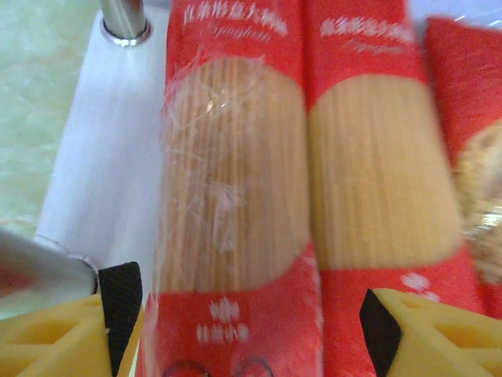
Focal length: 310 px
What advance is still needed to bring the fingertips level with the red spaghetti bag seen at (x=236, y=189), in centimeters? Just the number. 4.8
